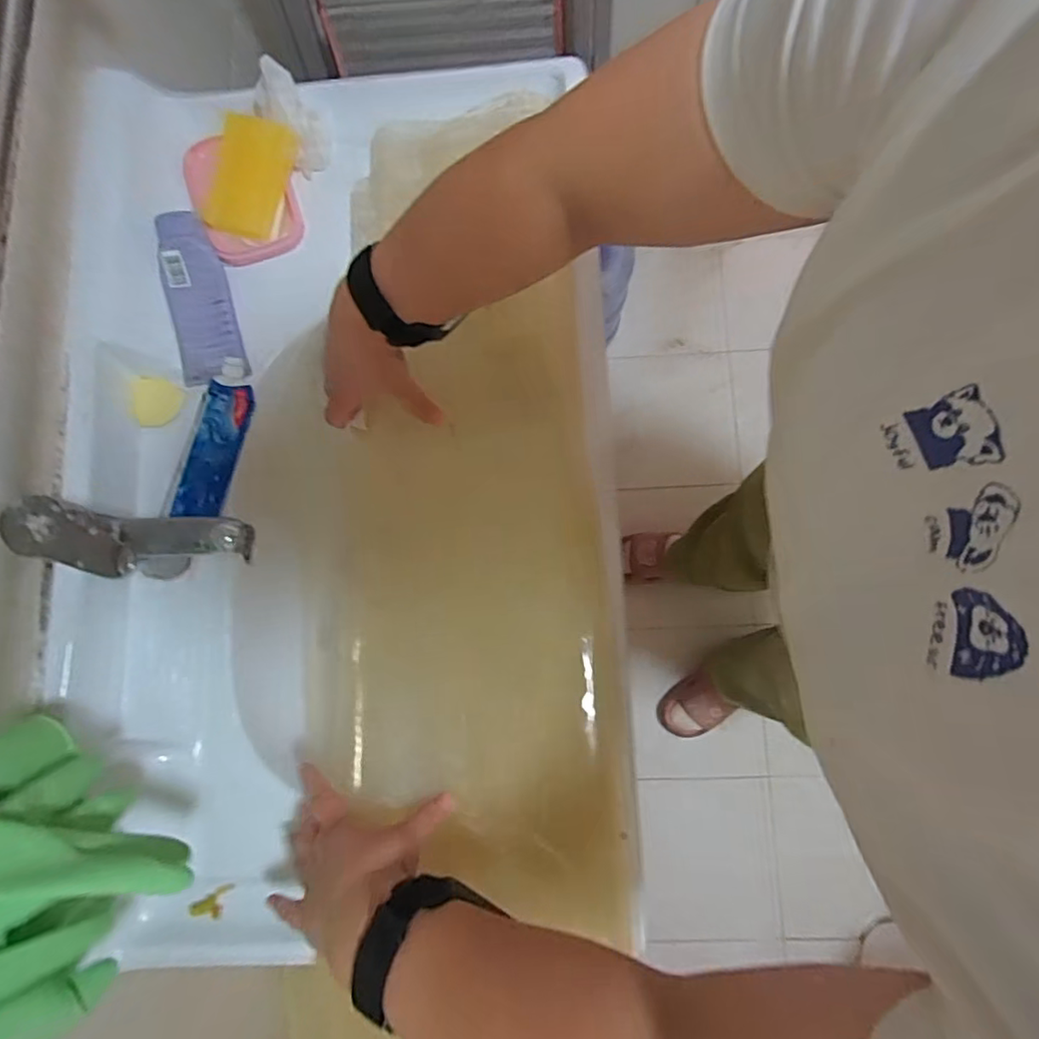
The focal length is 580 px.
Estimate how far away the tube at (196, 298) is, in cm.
56.2
